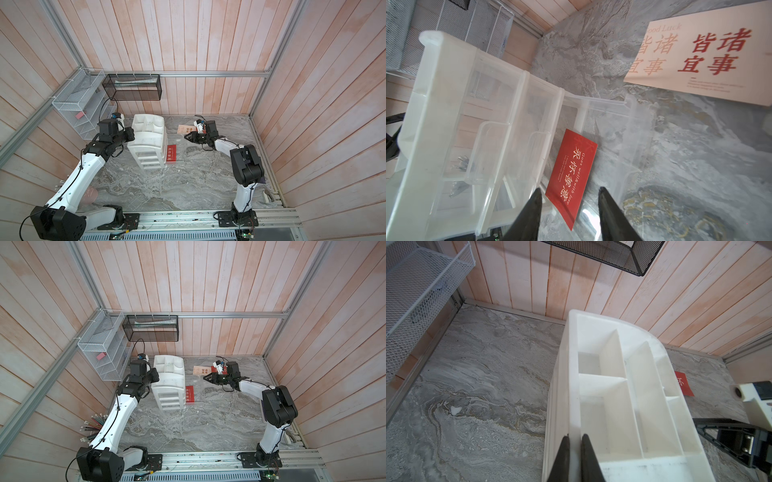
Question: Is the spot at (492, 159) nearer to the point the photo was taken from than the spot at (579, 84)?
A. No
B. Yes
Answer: B. Yes

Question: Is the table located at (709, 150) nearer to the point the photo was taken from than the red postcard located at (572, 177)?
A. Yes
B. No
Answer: A. Yes

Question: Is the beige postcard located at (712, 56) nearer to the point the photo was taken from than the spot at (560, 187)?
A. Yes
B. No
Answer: A. Yes

